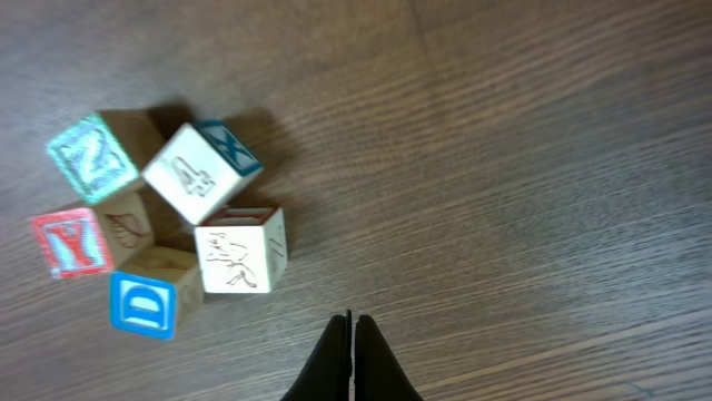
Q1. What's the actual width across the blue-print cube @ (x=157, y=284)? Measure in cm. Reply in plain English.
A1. In reality, the blue-print cube @ (x=157, y=284) is 4.1cm wide.

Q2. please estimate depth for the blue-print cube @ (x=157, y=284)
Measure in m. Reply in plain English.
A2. Looking through the camera, the blue-print cube @ (x=157, y=284) is about 0.158m away.

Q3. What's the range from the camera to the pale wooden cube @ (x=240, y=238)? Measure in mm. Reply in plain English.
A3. The pale wooden cube @ (x=240, y=238) is at a depth of 149mm.

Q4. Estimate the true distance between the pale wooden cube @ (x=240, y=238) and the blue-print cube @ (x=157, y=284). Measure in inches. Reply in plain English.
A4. The actual distance between the pale wooden cube @ (x=240, y=238) and the blue-print cube @ (x=157, y=284) is close to 1.8in.

